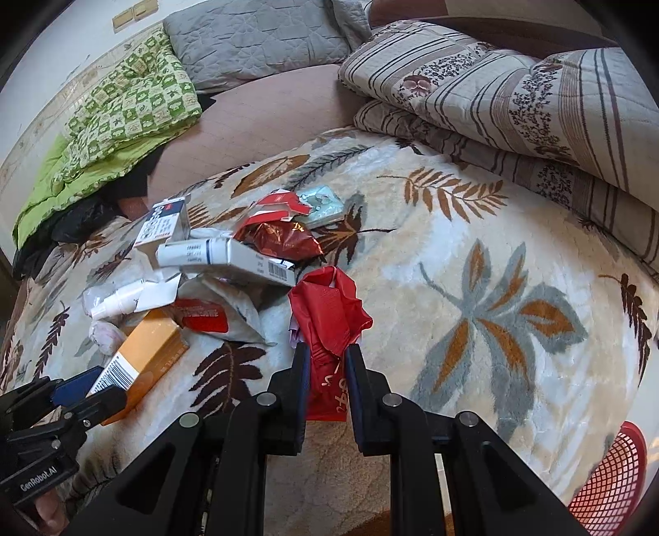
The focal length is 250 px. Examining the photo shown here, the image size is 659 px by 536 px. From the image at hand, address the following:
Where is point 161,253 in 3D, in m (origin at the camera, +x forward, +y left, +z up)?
(0.116, 0.089, 0.017)

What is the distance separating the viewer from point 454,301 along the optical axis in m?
0.16

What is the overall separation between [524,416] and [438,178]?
0.957 feet

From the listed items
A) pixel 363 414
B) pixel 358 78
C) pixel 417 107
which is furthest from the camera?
pixel 358 78

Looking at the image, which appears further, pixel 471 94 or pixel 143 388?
pixel 471 94

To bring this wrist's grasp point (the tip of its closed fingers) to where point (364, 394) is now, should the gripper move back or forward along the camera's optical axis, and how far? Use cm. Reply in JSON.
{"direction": "back", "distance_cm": 4.8}

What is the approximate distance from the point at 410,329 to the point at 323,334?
0.07 metres

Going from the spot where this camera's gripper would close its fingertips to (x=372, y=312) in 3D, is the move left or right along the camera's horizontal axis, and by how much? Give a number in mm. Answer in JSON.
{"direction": "right", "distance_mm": 32}

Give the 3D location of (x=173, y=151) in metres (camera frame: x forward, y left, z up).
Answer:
(0.453, 0.355, 0.312)

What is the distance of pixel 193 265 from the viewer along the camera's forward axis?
0.12 meters

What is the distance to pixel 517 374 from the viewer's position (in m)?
0.12

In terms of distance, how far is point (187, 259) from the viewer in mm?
114

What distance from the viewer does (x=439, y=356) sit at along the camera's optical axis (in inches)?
5.50

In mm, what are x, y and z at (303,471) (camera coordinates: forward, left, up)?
(107, 12, -98)

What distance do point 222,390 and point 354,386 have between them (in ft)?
0.35

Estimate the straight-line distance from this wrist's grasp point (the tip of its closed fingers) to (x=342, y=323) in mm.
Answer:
19

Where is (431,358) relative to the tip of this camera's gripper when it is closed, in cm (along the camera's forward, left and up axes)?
(1.1, -6.3, -0.8)

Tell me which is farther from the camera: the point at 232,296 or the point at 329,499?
the point at 232,296

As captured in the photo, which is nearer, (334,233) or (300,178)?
(334,233)

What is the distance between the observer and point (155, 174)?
18.16 inches

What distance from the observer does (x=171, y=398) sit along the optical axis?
0.490 ft

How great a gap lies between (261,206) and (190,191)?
34.5 cm

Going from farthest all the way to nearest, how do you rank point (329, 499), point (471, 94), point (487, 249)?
1. point (471, 94)
2. point (487, 249)
3. point (329, 499)

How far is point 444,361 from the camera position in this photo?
0.448 ft

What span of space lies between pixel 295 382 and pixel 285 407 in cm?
1.4

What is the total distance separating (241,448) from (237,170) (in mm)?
545

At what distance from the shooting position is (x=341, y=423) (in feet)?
0.41
